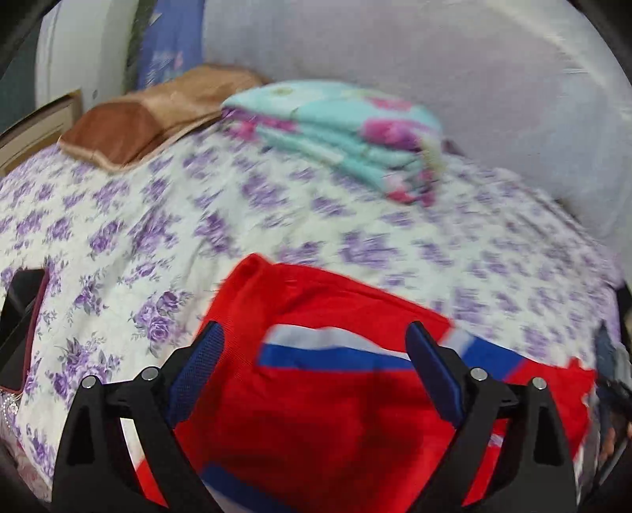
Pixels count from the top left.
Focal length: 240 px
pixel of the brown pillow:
[149, 118]
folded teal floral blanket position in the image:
[347, 134]
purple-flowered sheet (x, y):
[157, 245]
